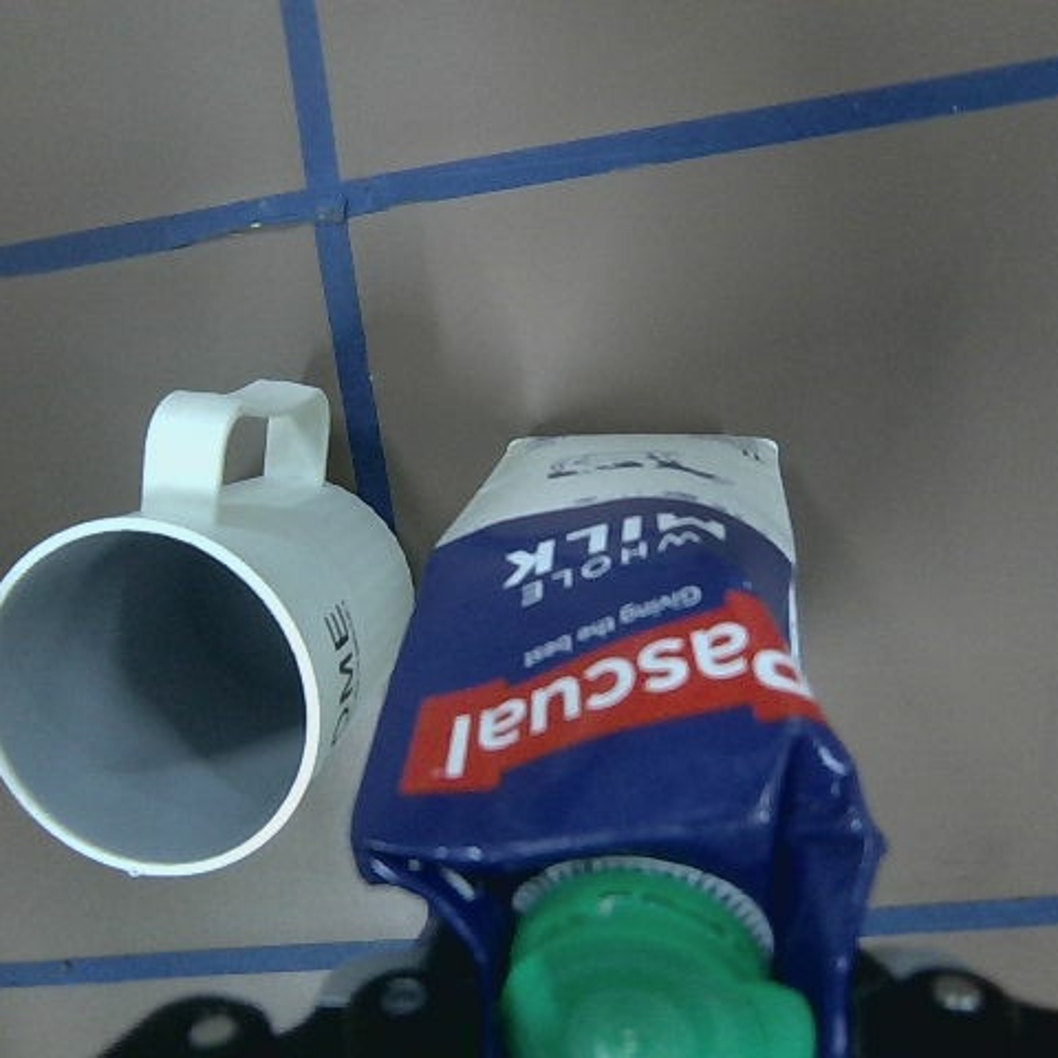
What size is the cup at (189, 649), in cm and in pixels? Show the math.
True span: about 11.2 cm
Opposite edges: (38, 818), (335, 487)
Span in the image = sqrt((335 - 38)^2 + (818 - 487)^2) = 445 px
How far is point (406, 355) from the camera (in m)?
0.301
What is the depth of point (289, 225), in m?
0.298
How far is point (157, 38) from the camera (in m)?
0.292
